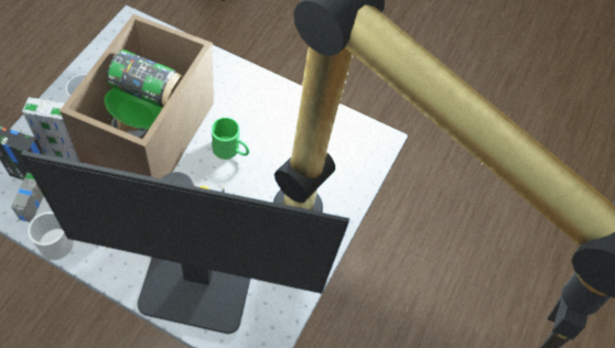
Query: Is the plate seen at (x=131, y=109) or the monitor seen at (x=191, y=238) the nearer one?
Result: Looks like the monitor.
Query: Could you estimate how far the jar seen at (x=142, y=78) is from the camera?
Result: 1.28m from the camera.
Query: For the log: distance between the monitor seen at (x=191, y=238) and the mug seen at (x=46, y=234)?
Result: Estimated: 0.44m.
